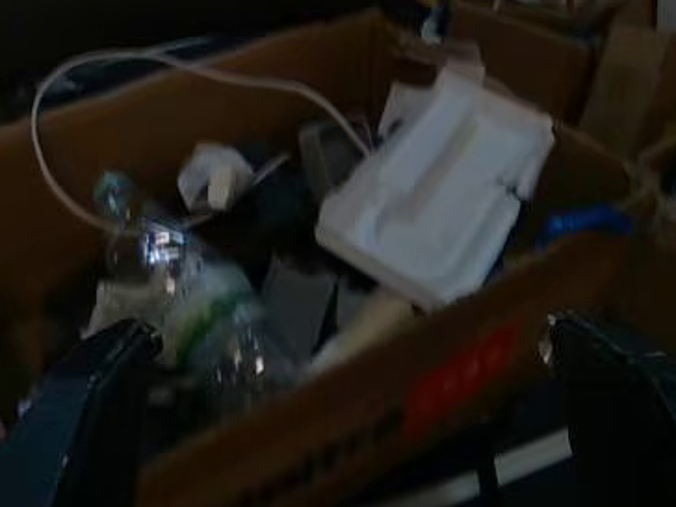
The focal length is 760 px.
- For this image, is the camera closer to the spot at pixel (266,303) or not, when compared with the spot at pixel (171,472)?
A) Yes B) No
- B
- Tell me the distance from the viewpoint to the spot at pixel (181,240).
A) 0.51 metres B) 0.78 metres
- A
- How far is the spot at pixel (468,493) from me, looking through this camera?
A) 0.96 metres B) 0.59 metres
- A
- Need to know the nearer one: the spot at pixel (214,442) or the spot at pixel (34,337).
A) the spot at pixel (214,442) B) the spot at pixel (34,337)
- A
